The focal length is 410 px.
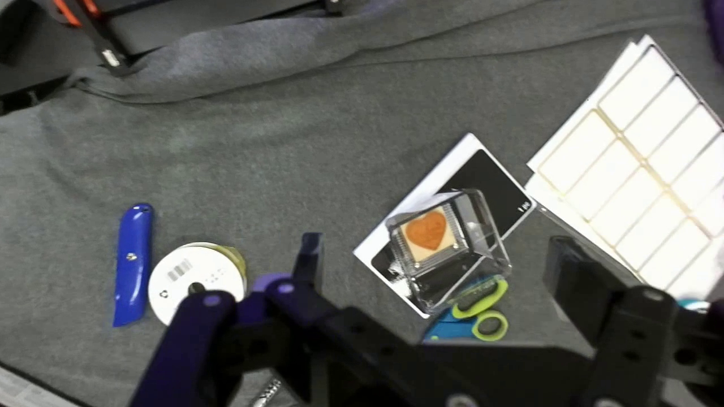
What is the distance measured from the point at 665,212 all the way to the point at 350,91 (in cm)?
44.2

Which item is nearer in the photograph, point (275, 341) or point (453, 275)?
point (275, 341)

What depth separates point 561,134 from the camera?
514mm

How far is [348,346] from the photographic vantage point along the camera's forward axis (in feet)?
0.279

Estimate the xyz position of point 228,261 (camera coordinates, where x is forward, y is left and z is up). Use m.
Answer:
(0.461, 0.149, -0.062)

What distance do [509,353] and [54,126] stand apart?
0.513 metres

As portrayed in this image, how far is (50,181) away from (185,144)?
0.480 feet

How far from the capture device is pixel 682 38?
0.516m

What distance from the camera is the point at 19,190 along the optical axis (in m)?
0.444

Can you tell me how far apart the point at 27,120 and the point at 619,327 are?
54.8cm

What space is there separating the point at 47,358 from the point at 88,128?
26.3 cm

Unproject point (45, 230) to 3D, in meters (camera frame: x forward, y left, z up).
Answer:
(0.452, 0.344, -0.028)

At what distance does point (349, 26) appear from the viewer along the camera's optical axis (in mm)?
447

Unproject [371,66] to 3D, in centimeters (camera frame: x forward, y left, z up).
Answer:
(47.3, -1.1, 15.9)

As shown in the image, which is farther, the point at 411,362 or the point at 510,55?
the point at 510,55

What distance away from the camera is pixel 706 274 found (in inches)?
22.40

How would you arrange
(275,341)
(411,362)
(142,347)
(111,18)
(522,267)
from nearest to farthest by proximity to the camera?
(411,362), (275,341), (111,18), (142,347), (522,267)

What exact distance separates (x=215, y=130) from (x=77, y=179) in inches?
6.13

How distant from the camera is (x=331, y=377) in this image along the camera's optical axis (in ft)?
0.323

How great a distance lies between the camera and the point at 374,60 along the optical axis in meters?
0.470

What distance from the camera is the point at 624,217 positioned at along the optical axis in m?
0.541

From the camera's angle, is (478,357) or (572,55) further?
(572,55)

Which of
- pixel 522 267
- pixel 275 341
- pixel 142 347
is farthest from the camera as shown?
pixel 522 267
